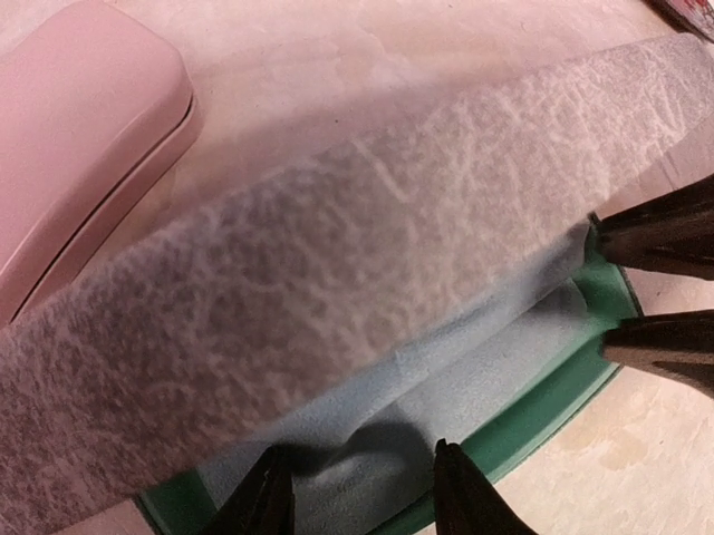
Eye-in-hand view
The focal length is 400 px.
the pink case at x=100, y=116 lateral position vs fingertips = left by 0.065 m
the pink case at x=100, y=116 camera distance = 0.079 m
